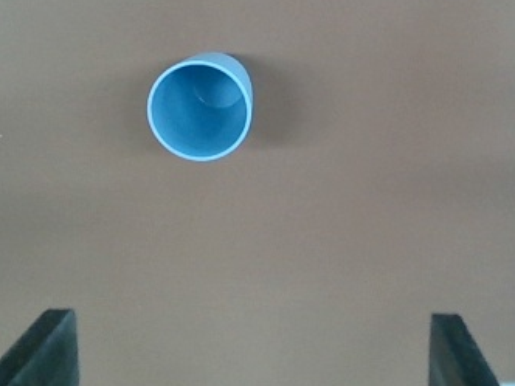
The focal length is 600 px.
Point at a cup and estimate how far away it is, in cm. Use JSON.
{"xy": [199, 106], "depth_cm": 54.3}
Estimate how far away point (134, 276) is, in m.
0.605
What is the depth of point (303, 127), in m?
0.562
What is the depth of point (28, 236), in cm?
59.5
